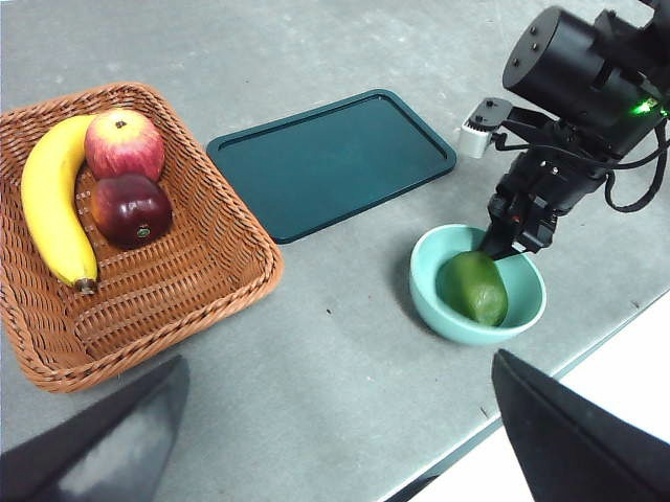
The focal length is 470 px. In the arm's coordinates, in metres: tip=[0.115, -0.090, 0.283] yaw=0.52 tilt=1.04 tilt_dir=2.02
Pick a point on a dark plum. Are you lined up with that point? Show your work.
Dark plum: at (131, 207)
Spot straight below the gripper: below the image
Gap right in the image ≈ -0.157 m
Gap up in the image ≈ 0.226 m
Image right, in the arm's axes = (cos(yaw), sin(yaw)) = (cos(0.52), sin(0.52)) = (0.868, 0.497)
Image up, in the arm's axes = (-sin(yaw), cos(yaw)) = (-0.497, 0.868)
Move = gap right × image right + gap up × image up = -0.157 × (0.868, 0.497) + 0.226 × (-0.497, 0.868) = (-0.249, 0.118) m
Target = tip + move = (0.115, -0.090) + (-0.249, 0.118) = (-0.134, 0.028) m
Distance to move = √((-0.249)² + 0.118²) = 0.276 m
Lined up (within 0.02 m)? 0.276 ≥ 0.02, so no
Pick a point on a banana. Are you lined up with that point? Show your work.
Banana: at (47, 199)
Spot straight below the gripper: below the image
Gap right in the image ≈ -0.229 m
Gap up in the image ≈ 0.234 m
Image right, in the arm's axes = (cos(yaw), sin(yaw)) = (cos(0.52), sin(0.52)) = (0.868, 0.497)
Image up, in the arm's axes = (-sin(yaw), cos(yaw)) = (-0.497, 0.868)
Move = gap right × image right + gap up × image up = -0.229 × (0.868, 0.497) + 0.234 × (-0.497, 0.868) = (-0.315, 0.089) m
Target = tip + move = (0.115, -0.090) + (-0.315, 0.089) = (-0.200, -0.001) m
Distance to move = √((-0.315)² + 0.089²) = 0.327 m
Lined up (within 0.02 m)? 0.327 ≥ 0.02, so no
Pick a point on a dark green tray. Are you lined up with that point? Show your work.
Dark green tray: at (335, 157)
Spot straight below the gripper: below the image
Gap right in the image ≈ 0.018 m
Gap up in the image ≈ 0.372 m
Image right, in the arm's axes = (cos(yaw), sin(yaw)) = (cos(0.52), sin(0.52)) = (0.868, 0.497)
Image up, in the arm's axes = (-sin(yaw), cos(yaw)) = (-0.497, 0.868)
Move = gap right × image right + gap up × image up = 0.018 × (0.868, 0.497) + 0.372 × (-0.497, 0.868) = (-0.169, 0.332) m
Target = tip + move = (0.115, -0.090) + (-0.169, 0.332) = (-0.054, 0.242) m
Distance to move = √((-0.169)² + 0.332²) = 0.373 m
Lined up (within 0.02 m)? 0.373 ≥ 0.02, so no
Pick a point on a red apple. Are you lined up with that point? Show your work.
Red apple: at (124, 144)
Spot straight below the gripper: below the image
Gap right in the image ≈ -0.174 m
Gap up in the image ≈ 0.283 m
Image right, in the arm's axes = (cos(yaw), sin(yaw)) = (cos(0.52), sin(0.52)) = (0.868, 0.497)
Image up, in the arm's axes = (-sin(yaw), cos(yaw)) = (-0.497, 0.868)
Move = gap right × image right + gap up × image up = -0.174 × (0.868, 0.497) + 0.283 × (-0.497, 0.868) = (-0.292, 0.159) m
Target = tip + move = (0.115, -0.090) + (-0.292, 0.159) = (-0.177, 0.069) m
Distance to move = √((-0.292)² + 0.159²) = 0.332 m
Lined up (within 0.02 m)? 0.332 ≥ 0.02, so no
